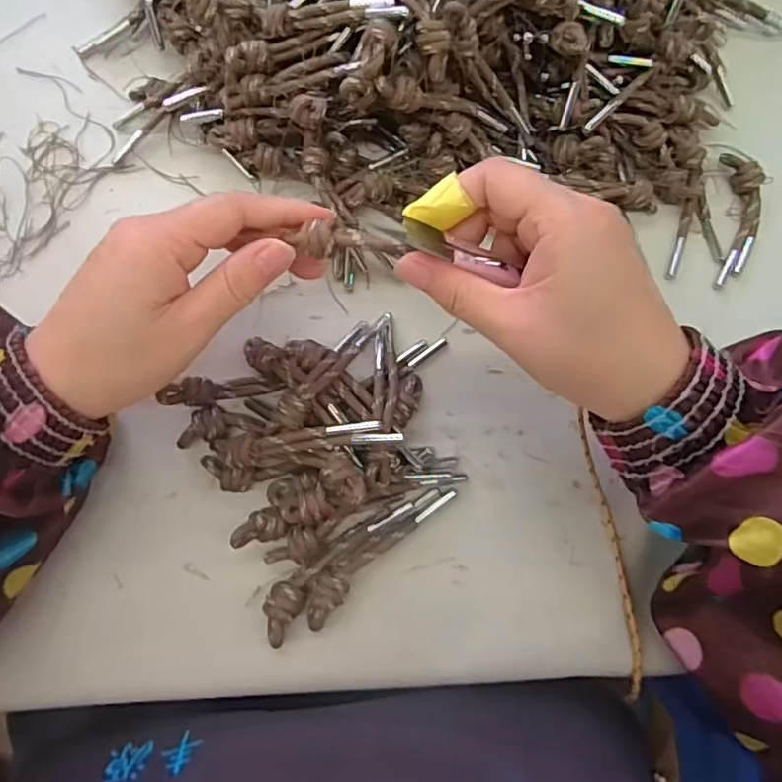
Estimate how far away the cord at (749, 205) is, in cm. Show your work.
Edge pixels: (728, 150), (723, 287)
Real size ≈ 7.7 cm
Size in the image = √((728 - 723)² + (287 - 150)²) = 137 px
Focal length ≈ 600 px
Distance from the camera = focal length × real size / size in the image = 600 × 7.7 / 137 = 33.7 cm
